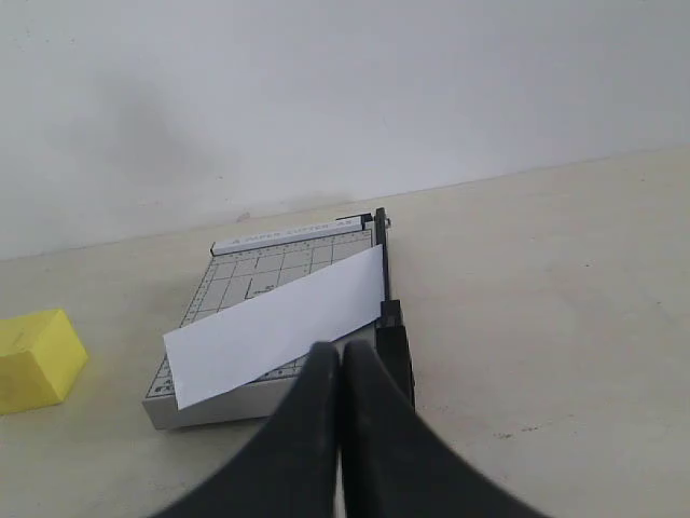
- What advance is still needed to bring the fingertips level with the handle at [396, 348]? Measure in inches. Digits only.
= 8.0
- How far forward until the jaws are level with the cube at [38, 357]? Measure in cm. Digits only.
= 28.4
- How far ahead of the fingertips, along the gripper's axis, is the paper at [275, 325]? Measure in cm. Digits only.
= 27.6
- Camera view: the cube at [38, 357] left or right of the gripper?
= left
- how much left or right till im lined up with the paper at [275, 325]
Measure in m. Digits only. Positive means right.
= -0.051
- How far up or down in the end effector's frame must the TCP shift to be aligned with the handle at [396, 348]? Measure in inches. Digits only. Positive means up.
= -4.7
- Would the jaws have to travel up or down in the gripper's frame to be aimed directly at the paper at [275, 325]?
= down
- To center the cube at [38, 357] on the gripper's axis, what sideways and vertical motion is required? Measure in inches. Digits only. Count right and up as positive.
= [-9.8, -7.0]
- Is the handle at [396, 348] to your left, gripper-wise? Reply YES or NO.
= NO.
